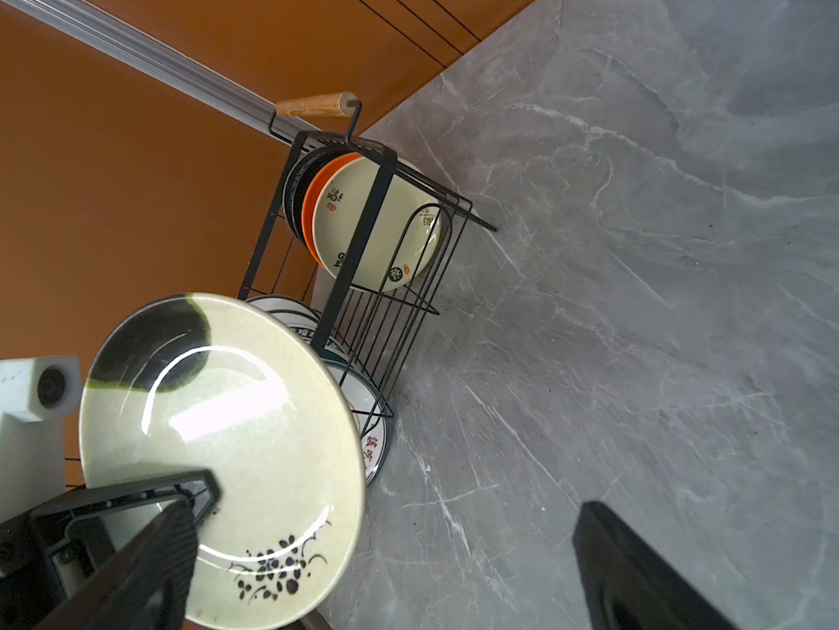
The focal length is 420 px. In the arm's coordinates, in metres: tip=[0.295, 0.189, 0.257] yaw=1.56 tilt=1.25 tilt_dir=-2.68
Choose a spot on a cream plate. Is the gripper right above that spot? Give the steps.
Cream plate: at (228, 439)
Where the gripper would land: (763, 533)
Offset right in the picture: about -0.133 m
Offset up in the picture: about 0.040 m
Picture right, in the arm's axes = (cos(yaw), sin(yaw)) = (cos(1.56), sin(1.56)) = (0.011, 1.000)
Picture up, in the arm's axes = (-sin(yaw), cos(yaw)) = (-1.000, 0.011)
Move = offset right * picture right + offset up * picture up = -0.133 * (0.011, 1.000) + 0.040 * (-1.000, 0.011) = (-0.041, -0.133) m
New position = tip + move = (0.295, 0.189) + (-0.041, -0.133) = (0.254, 0.056) m
Distance to move = sqrt((-0.041)^2 + (-0.133)^2) = 0.139 m
Lined up (within 0.02 m)? 0.139 >= 0.02, so no
